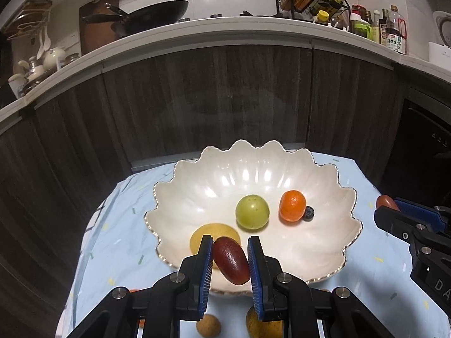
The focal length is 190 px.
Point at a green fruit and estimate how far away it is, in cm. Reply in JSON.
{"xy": [252, 209], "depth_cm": 25.4}
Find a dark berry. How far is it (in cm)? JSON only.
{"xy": [308, 214], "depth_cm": 27.2}
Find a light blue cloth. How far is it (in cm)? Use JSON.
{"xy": [117, 254], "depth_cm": 25.0}
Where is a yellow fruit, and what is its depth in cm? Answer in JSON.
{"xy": [266, 335], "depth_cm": 14.3}
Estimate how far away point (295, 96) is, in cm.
48.7
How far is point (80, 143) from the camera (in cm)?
49.5
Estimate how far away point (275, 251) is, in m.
0.24
